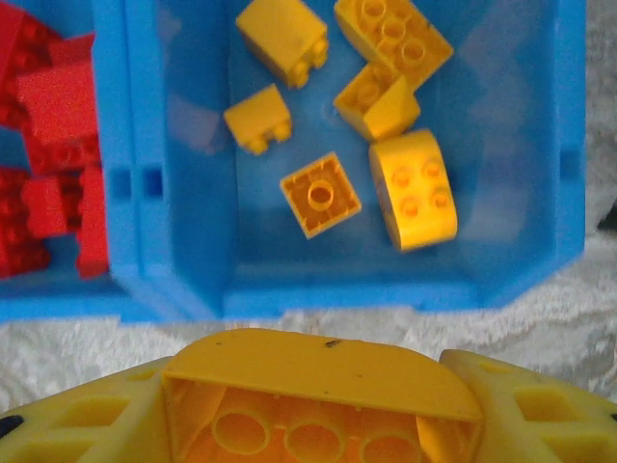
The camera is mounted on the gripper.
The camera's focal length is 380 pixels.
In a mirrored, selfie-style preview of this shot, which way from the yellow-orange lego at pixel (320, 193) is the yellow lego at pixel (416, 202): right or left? left
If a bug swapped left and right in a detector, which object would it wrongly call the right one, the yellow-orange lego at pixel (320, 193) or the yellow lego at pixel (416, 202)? the yellow-orange lego
